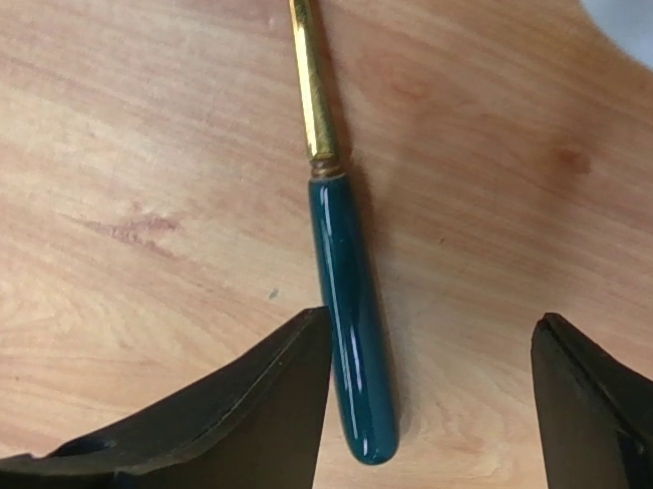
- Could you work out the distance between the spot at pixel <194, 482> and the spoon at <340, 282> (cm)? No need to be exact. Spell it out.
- Ten centimetres
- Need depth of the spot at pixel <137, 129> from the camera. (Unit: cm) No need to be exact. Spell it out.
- Seventeen centimetres
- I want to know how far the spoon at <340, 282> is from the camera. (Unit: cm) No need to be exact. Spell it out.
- Sixteen centimetres
